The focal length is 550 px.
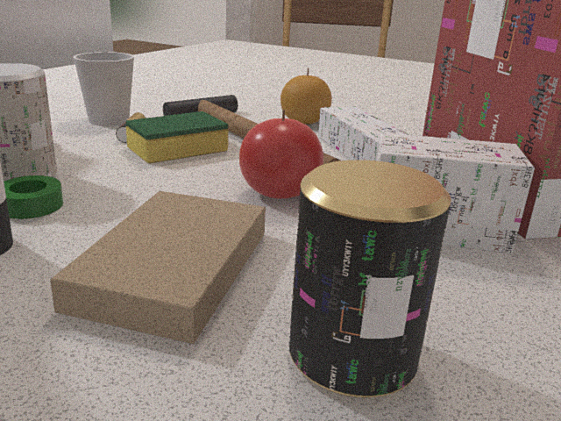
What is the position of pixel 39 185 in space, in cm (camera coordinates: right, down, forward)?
(-22.3, -2.3, 49.7)

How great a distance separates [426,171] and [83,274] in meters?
0.267

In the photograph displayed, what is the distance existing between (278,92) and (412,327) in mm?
742

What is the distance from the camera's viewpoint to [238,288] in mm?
384

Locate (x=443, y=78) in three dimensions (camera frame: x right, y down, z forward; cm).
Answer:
(17.2, -14.0, 59.4)

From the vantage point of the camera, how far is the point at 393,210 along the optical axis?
0.249 meters

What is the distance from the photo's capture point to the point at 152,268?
351mm

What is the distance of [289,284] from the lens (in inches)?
15.45

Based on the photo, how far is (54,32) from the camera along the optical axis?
51.73 inches

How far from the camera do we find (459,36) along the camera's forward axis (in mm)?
560

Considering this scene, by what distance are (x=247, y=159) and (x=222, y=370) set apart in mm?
240

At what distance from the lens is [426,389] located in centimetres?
30.3

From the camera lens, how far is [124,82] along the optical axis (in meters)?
0.718

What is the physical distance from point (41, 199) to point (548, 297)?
40.6cm

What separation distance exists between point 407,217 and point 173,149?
41.2 centimetres

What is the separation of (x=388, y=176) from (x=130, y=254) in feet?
0.598

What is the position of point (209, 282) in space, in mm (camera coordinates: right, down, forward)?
(-44, 45, 340)

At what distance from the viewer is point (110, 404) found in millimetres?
277
